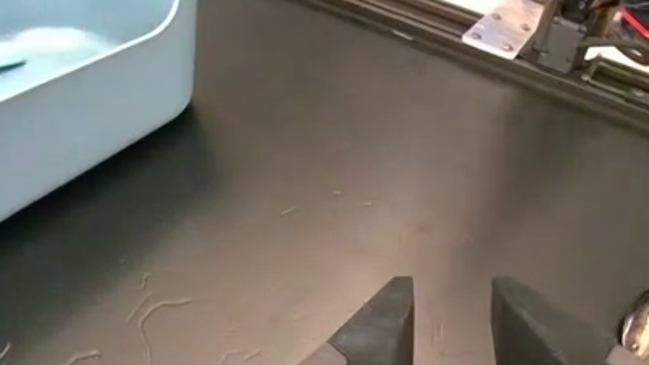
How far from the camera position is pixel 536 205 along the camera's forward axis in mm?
327

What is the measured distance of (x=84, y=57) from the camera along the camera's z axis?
1.367 feet

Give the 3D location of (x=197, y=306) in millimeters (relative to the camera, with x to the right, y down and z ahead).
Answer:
(-60, 60, 263)

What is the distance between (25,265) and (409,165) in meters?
0.22

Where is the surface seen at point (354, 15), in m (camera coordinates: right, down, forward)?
(0.030, -0.160, 0.509)

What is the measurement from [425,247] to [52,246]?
7.73 inches

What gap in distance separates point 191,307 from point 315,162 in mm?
128

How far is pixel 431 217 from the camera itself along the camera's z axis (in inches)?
12.42

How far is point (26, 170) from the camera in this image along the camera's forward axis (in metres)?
0.28

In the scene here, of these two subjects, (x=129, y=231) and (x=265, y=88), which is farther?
(x=265, y=88)

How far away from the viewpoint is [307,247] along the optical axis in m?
0.29

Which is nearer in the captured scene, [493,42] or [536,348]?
[536,348]

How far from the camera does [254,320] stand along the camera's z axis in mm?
258

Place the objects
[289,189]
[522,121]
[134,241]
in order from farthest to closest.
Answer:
1. [522,121]
2. [289,189]
3. [134,241]

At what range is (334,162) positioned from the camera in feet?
1.15

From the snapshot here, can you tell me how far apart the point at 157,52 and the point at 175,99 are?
0.143 feet

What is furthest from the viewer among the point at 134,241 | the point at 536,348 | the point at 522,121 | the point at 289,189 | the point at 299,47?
the point at 299,47

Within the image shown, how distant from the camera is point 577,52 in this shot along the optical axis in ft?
1.35

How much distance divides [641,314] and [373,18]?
1.163 ft

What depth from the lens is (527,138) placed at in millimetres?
384

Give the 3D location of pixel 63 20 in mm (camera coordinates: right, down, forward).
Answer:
(-192, -121, 427)

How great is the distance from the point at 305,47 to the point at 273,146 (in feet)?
0.45

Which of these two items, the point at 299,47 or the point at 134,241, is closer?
the point at 134,241
